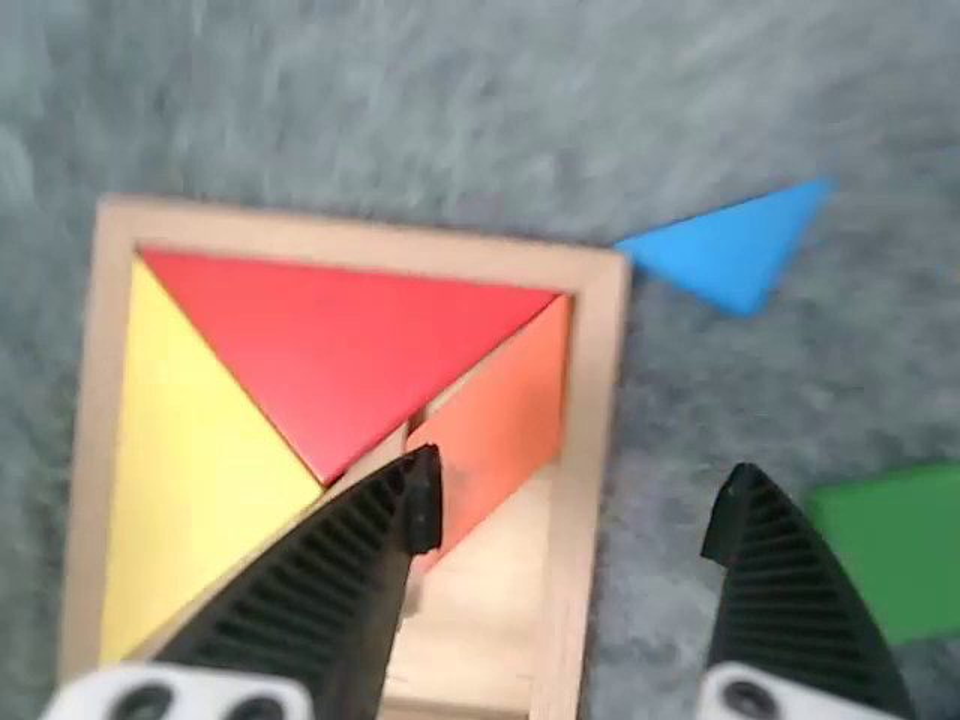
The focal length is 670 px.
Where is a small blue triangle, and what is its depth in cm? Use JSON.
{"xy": [734, 246], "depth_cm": 14.8}
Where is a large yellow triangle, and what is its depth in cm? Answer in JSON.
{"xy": [180, 435], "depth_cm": 15.4}
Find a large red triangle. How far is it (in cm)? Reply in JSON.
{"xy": [336, 338], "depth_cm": 15.3}
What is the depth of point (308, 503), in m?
0.154
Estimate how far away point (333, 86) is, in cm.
16.0
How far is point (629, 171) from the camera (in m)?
0.158
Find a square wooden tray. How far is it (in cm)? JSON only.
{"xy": [596, 377], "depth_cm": 15.1}
